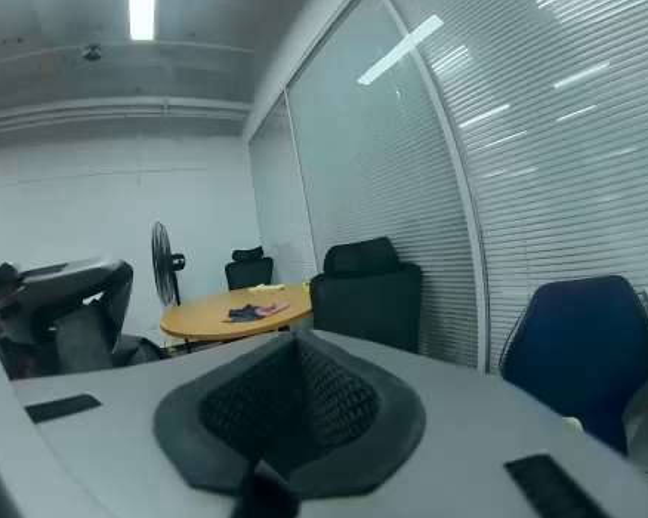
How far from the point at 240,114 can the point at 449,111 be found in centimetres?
237.9

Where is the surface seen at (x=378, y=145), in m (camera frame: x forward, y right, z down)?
(1.009, 0.280, -0.553)

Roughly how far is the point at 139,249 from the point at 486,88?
2.977m

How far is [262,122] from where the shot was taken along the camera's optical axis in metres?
1.943

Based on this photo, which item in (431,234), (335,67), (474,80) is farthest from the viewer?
(335,67)

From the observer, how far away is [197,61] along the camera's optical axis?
168.3cm

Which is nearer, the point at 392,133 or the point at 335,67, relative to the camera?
the point at 392,133

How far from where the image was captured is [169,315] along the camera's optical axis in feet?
3.653

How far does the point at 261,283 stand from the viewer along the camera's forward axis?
2175 mm

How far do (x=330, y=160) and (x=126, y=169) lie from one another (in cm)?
239.1

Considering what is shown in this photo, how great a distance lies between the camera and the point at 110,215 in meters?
1.790

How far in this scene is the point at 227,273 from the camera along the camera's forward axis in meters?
2.203

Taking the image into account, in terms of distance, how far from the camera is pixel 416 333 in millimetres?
893

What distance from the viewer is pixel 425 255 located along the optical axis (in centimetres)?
95.7

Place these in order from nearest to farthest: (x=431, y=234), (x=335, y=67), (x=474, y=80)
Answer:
1. (x=474, y=80)
2. (x=431, y=234)
3. (x=335, y=67)

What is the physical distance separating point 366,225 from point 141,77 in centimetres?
299.2

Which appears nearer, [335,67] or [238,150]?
[335,67]

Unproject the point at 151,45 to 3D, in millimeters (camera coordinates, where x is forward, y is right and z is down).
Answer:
(1316, -1881, -2280)

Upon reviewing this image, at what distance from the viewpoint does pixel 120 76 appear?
4.552ft

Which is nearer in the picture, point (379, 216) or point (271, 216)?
point (379, 216)

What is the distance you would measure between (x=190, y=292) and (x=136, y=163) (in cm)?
163.2

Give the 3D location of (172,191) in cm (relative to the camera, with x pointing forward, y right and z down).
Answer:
(212.0, -172.6, -71.9)

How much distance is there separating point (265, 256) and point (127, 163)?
1.985 meters
